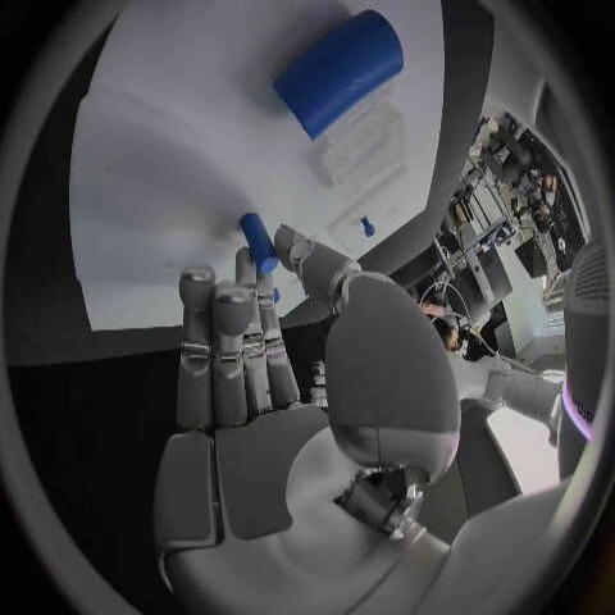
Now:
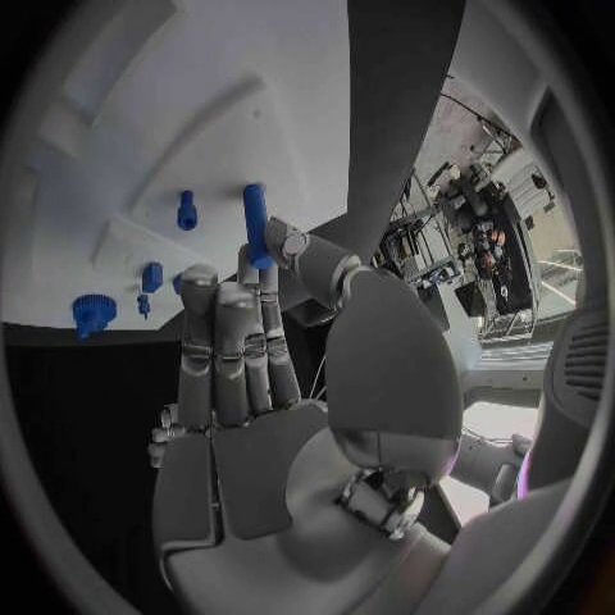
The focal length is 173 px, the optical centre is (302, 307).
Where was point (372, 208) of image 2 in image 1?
[439, 201]
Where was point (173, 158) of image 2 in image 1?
[366, 201]
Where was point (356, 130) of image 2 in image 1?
[434, 168]
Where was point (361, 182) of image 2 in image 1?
[434, 190]
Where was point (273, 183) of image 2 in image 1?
[397, 206]
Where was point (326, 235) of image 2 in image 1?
[410, 225]
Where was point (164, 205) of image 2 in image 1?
[350, 223]
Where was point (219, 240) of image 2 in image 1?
[361, 240]
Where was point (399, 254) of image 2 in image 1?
[454, 223]
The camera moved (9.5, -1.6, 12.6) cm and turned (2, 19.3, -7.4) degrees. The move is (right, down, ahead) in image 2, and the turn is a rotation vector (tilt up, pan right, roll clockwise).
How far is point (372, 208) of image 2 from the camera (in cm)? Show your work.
In image 1: (439, 201)
Lens distortion: too large to triangulate
Depth by eye ≈ 22.6 cm
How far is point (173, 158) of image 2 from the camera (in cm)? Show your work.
In image 1: (366, 201)
Lens distortion: too large to triangulate
Depth by eye ≈ 6.8 cm
